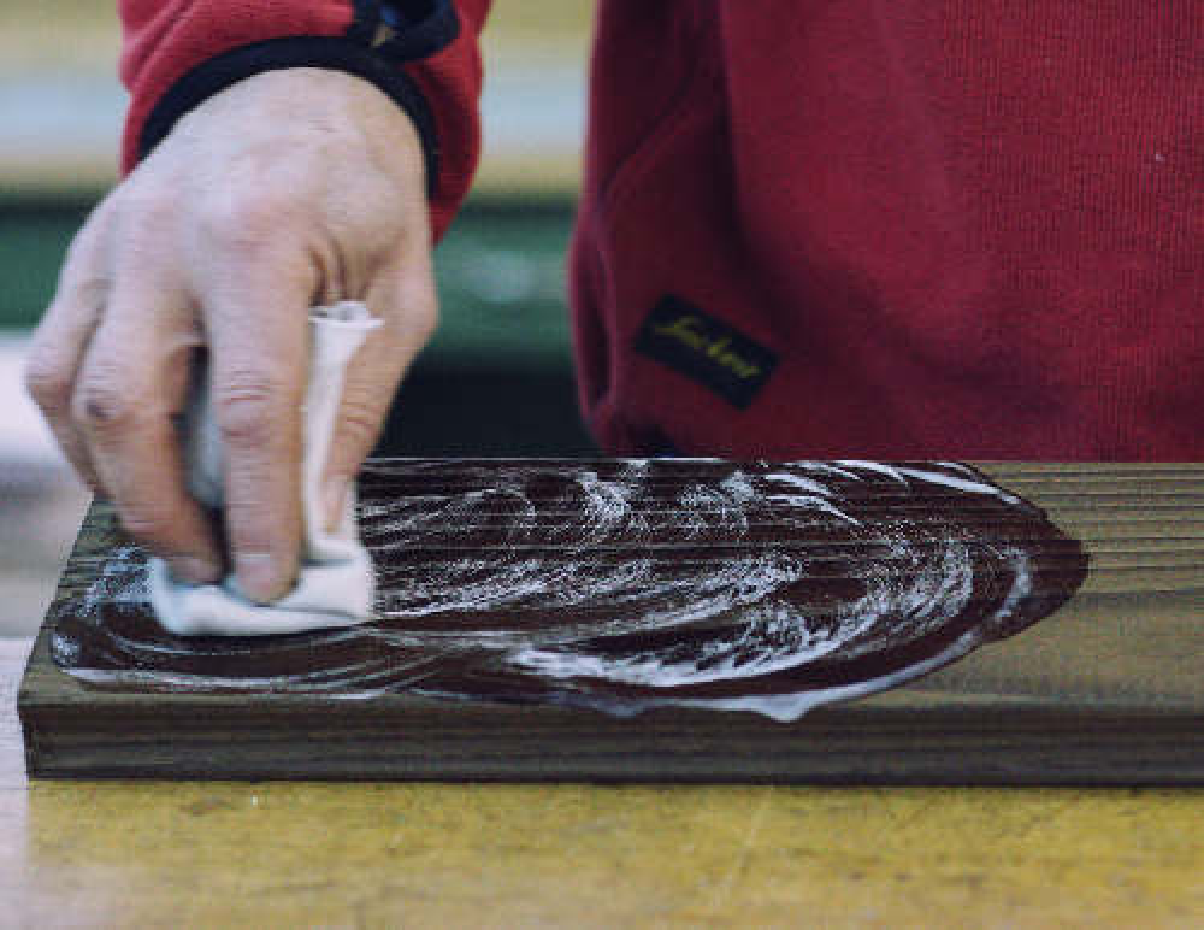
1. What's the camera's distance to the white cloth rag at 323,550? Roughly is fine.
Around 58 cm.
2. Depth comparison between the surface at 918,90 and the surface at 651,774: which is farther?
The surface at 918,90.
3. What's the length of the vector from the white cloth rag at 323,550 to the surface at 918,90? Roughly is fine.
Around 28 cm.
4. How much distance separates the camera from the surface at 841,697? Roughly is fine.
Around 56 cm.
5. Depth estimate for the surface at 1142,531, please. Roughly is fine.
Around 64 cm.
6. The surface at 1142,531 and the surface at 651,774: distance? Roughly is fine.
Around 18 cm.
